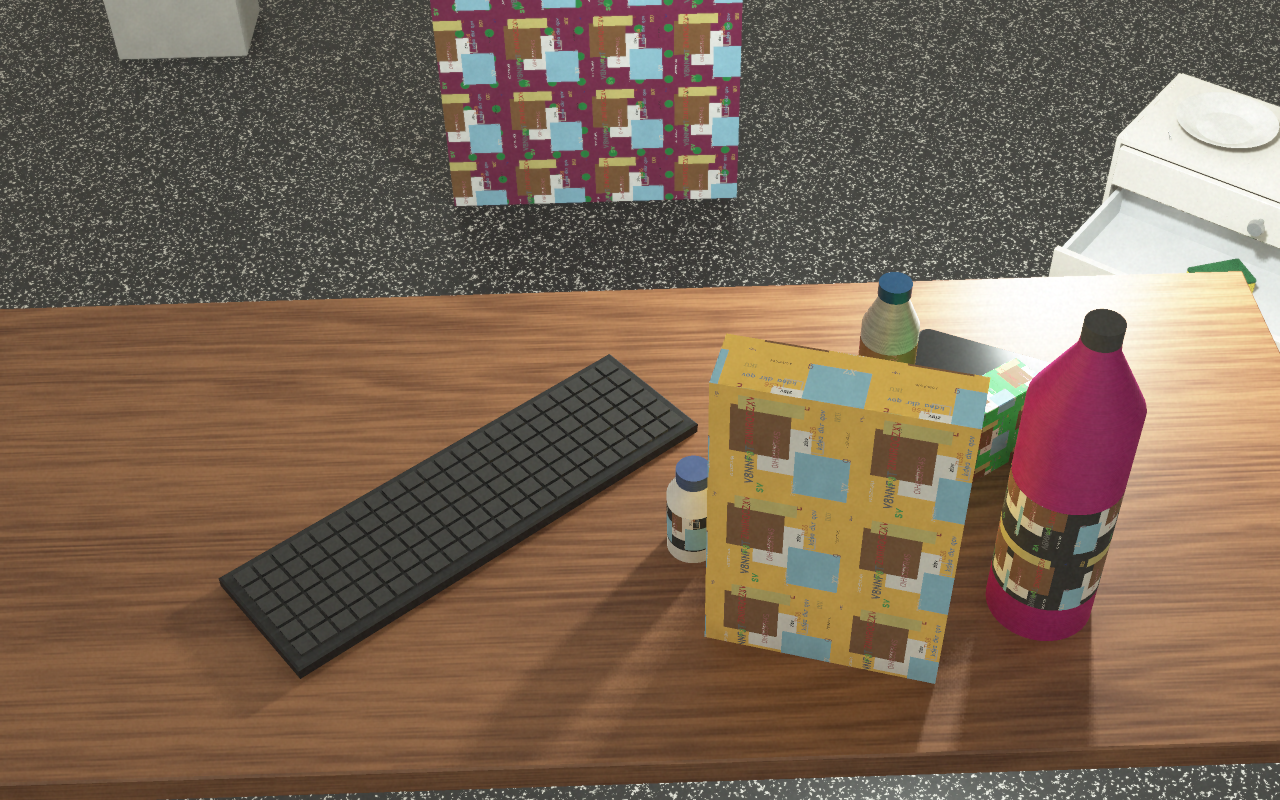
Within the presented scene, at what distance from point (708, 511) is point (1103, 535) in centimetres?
30.9

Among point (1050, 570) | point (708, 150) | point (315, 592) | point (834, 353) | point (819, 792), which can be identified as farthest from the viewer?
point (708, 150)

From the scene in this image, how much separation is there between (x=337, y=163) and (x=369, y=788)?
7.574 feet

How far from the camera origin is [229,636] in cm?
134.8

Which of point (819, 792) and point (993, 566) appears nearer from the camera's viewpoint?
point (993, 566)

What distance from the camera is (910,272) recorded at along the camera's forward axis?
10.157 ft

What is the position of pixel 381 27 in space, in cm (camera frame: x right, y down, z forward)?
(-60.7, -87.5, 377.9)

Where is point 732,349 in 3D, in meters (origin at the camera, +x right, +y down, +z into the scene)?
(0.067, -0.036, 1.161)

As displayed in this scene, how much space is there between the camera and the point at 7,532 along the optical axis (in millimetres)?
1437

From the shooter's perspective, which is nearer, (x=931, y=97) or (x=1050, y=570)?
(x=1050, y=570)

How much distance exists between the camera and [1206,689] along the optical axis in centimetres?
129.3

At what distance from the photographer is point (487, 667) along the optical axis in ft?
4.332

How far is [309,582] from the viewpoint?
1.367 meters

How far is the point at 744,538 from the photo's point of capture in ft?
4.071

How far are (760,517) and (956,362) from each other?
0.426m

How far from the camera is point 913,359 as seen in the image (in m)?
1.466

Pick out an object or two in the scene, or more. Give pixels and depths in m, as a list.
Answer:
- bottle (1066, 484): 1.203 m
- keyboard (452, 513): 1.421 m

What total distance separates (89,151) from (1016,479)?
8.859 ft
